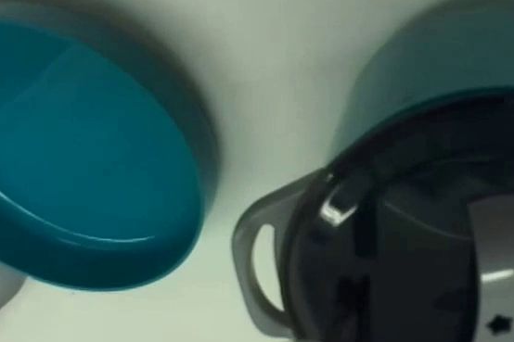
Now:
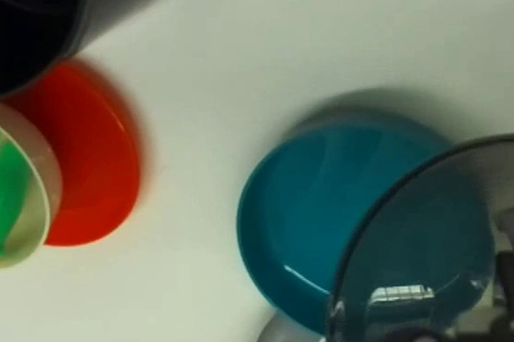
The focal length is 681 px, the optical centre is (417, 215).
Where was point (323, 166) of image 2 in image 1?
[9, 66]
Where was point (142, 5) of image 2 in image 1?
out of view
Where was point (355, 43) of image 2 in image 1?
out of view
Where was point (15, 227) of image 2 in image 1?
out of view
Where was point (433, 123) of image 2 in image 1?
[142, 28]
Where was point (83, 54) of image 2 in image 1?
out of view
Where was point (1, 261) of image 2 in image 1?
out of view
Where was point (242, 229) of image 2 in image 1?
out of view
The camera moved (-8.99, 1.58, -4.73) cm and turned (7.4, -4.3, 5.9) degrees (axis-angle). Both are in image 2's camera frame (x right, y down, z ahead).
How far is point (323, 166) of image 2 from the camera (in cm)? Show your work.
In image 1: (9, 66)
Lens distortion: small
With the camera's turn undone = (9, 66) rotated by (-7.4, 4.3, -5.9) degrees = (73, 198)
Parallax in x = 73 - 323 = -250 px
Pixels from centre = 73 - 417 = -344 px
Depth = (focal length × move right - pixels from centre × move ahead) / parallax = (681 × (-8.99) - (-344) × (-4.73)) / (-250) = (-6122.19 - 1627.12) / (-250) = -7749.31 / (-250) = 31.0 cm
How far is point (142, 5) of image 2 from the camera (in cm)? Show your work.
In image 1: out of view, so can't triangulate
Depth ≈ 27.4 cm
